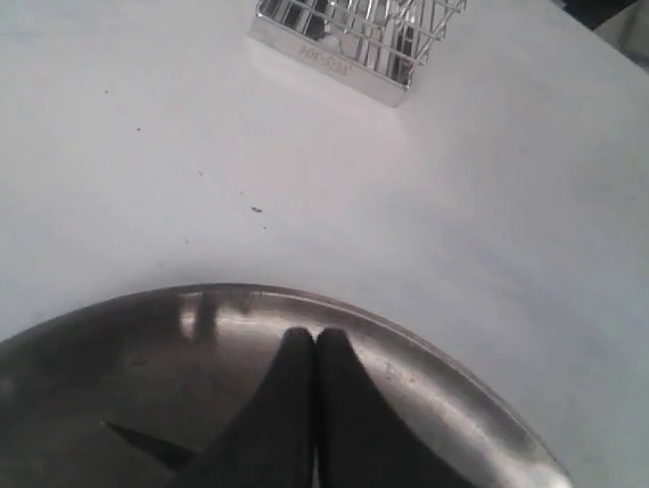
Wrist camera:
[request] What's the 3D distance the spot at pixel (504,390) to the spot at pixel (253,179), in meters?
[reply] About 0.139 meters.
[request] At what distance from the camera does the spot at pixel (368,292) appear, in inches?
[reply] About 9.4 inches.
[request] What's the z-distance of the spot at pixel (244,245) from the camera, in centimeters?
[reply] About 22.5 centimeters.
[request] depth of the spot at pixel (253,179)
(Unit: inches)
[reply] About 9.8 inches.
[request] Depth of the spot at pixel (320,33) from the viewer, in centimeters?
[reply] About 33.7 centimeters.
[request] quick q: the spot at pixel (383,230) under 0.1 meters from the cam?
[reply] Nope.
